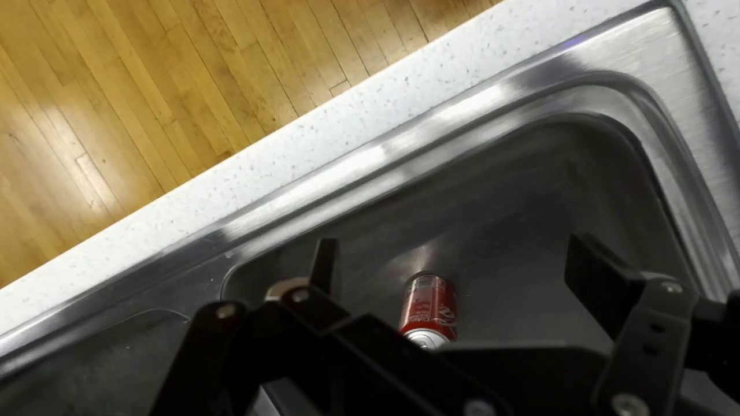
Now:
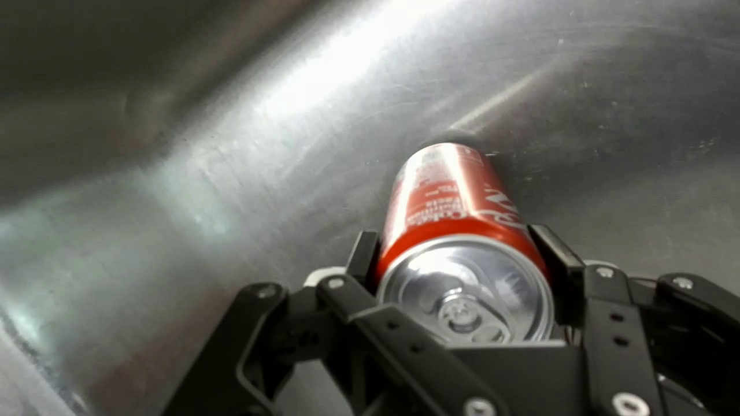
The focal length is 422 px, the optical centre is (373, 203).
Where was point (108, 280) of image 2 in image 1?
hidden
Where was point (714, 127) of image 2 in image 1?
[544, 281]
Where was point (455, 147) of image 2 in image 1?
[436, 281]
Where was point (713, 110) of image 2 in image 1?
[543, 275]
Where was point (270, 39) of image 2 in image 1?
[351, 222]
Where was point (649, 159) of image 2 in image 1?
[519, 292]
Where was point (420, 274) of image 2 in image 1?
[425, 347]
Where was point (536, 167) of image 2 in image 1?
[471, 290]
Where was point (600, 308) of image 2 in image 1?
on the gripper
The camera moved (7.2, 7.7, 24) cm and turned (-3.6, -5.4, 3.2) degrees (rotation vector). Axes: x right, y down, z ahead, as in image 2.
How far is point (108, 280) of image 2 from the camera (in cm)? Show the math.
Match in image 1: hidden, so can't triangulate
Depth by eye ≈ 20.1 cm
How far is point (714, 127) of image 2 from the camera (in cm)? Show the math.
Match in image 1: (544, 281)
Lens distortion: small
Without the rotation = (544, 281) rotated by (3.6, 5.4, -3.2) degrees = (594, 246)
Shift in x = 594 - 714 = -120 px
Pixels from centre = 594 - 373 = 221 px
Depth = (focal length × move right - pixels from centre × move ahead) / shift = (422 × 7.2 - 221 × 24) / (-120) = (3038.4 - 5304) / (-120) = -2265.6 / (-120) = 18.9 cm
